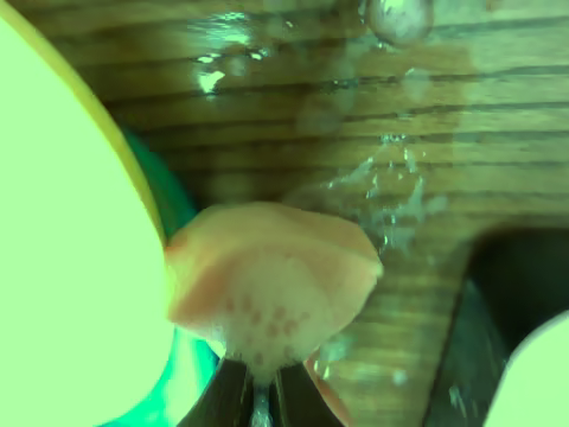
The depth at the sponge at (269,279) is 75 mm.
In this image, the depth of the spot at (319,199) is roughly 127 mm.
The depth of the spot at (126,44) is 105 mm.
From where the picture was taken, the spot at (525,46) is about 106 mm away.
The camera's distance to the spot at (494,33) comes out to 104 mm.
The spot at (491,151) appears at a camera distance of 119 mm.
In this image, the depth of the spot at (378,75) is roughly 109 mm.
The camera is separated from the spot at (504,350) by 105 mm.
